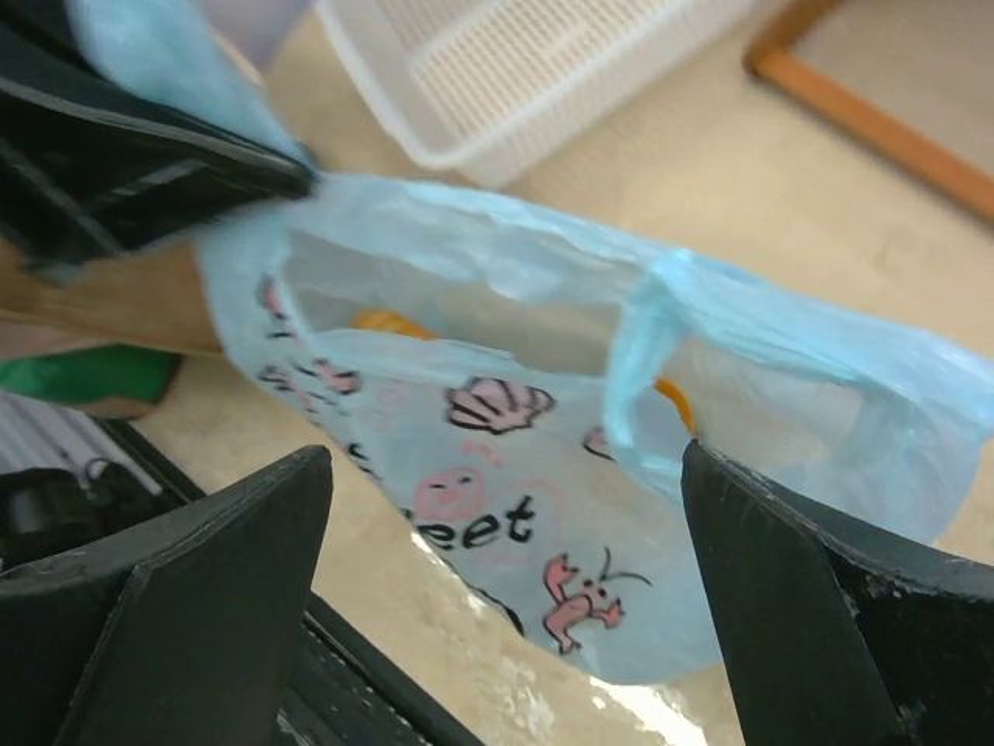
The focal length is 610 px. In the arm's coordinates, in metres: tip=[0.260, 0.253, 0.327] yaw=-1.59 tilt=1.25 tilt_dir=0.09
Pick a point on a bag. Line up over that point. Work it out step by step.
Bag: at (477, 423)
Spot straight below the gripper: (622, 536)
Offset right in the picture ≈ -0.052 m
Offset up in the picture ≈ 0.044 m
Picture right, in the arm's axes = (cos(yaw), sin(yaw)) = (cos(-1.59), sin(-1.59)) = (-0.019, -1.000)
Picture up, in the arm's axes = (-sin(yaw), cos(yaw)) = (1.000, -0.019)
Move = offset right × picture right + offset up × picture up = -0.052 × (-0.019, -1.000) + 0.044 × (1.000, -0.019) = (0.045, 0.051) m
Target = tip + move = (0.260, 0.253) + (0.045, 0.051) = (0.305, 0.304) m
Length of the move = √(0.045² + 0.051²) = 0.068 m
Lined up before moving (within 0.02 m)? 0.068 ≥ 0.02, so no
